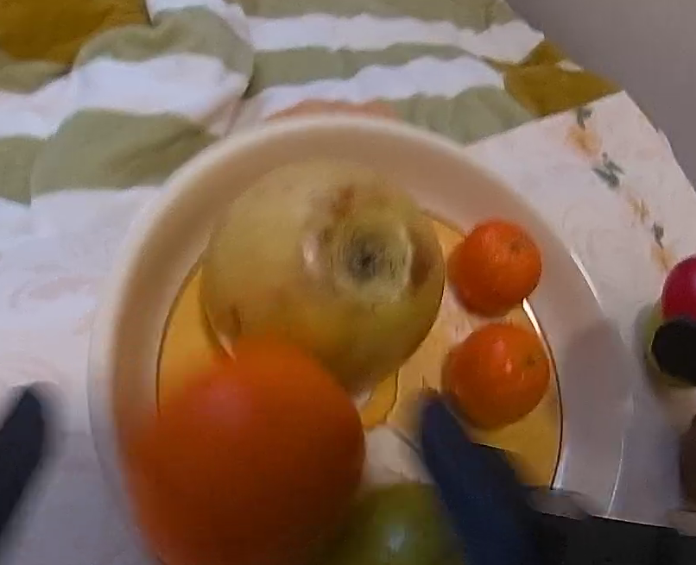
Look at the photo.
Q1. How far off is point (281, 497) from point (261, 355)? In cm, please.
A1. 3.3 cm.

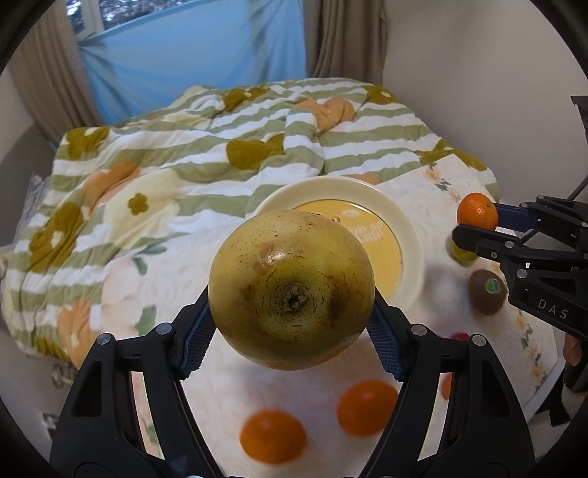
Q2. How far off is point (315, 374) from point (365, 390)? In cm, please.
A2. 5.6 cm.

